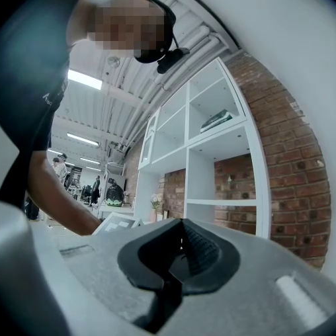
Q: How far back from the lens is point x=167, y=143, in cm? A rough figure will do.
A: 94 cm
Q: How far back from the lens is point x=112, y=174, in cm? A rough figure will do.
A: 287 cm
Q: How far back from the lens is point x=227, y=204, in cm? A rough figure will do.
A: 25 cm
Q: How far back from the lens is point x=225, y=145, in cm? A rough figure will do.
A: 38 cm
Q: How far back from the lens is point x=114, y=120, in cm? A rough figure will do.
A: 273 cm
